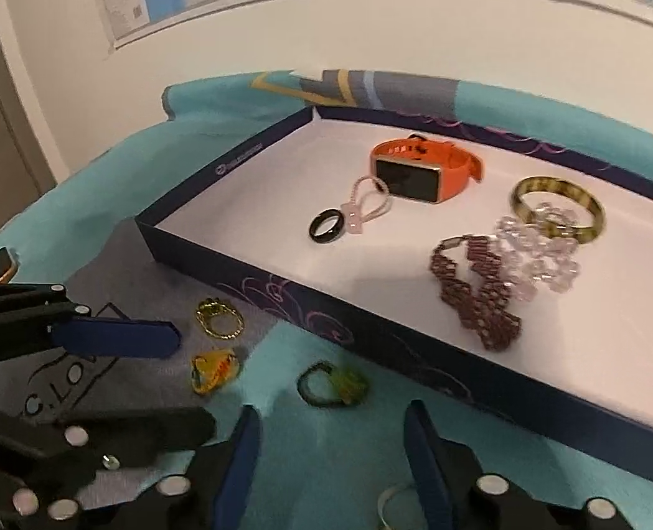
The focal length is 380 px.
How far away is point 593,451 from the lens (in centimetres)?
9.8

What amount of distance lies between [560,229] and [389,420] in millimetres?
141

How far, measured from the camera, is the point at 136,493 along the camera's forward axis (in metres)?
0.12

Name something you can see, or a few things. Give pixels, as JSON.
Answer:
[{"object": "silver ring", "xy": [396, 512]}]

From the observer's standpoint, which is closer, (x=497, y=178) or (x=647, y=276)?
(x=647, y=276)

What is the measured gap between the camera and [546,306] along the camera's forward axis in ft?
0.51

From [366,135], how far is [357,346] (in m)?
0.20

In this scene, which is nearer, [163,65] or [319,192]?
[319,192]

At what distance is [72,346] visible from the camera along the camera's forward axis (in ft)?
0.46

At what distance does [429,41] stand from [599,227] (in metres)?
0.22

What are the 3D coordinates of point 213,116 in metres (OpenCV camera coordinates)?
(-0.149, -0.203, 0.470)

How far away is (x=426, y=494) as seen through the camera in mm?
81

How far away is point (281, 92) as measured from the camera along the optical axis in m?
0.40

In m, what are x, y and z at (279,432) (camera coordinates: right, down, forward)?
(-0.018, 0.062, 0.131)

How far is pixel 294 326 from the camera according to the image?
0.17 m

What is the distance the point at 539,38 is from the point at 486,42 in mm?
47

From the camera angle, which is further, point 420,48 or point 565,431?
point 420,48

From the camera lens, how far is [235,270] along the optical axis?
0.17 m
